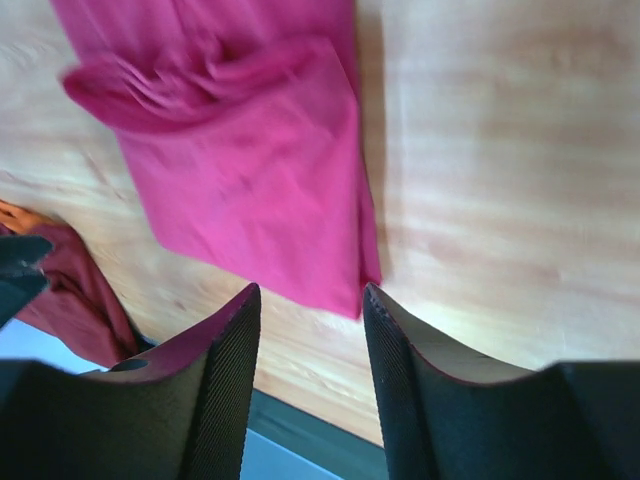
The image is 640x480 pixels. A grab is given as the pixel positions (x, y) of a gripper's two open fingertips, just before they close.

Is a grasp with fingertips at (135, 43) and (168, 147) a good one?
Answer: Yes

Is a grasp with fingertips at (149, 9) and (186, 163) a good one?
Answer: Yes

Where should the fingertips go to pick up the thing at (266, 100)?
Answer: [[157, 23], [194, 164]]

